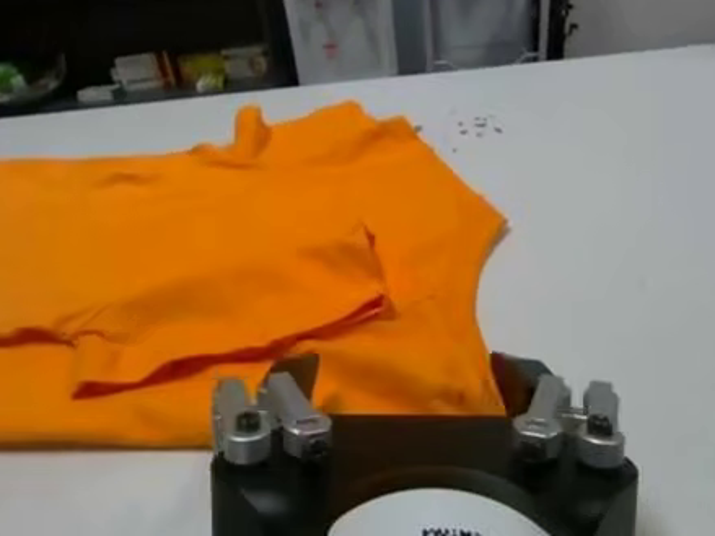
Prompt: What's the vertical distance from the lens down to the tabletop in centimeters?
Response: 19.0 cm.

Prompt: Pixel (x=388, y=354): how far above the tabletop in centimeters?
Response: 0.0 cm.

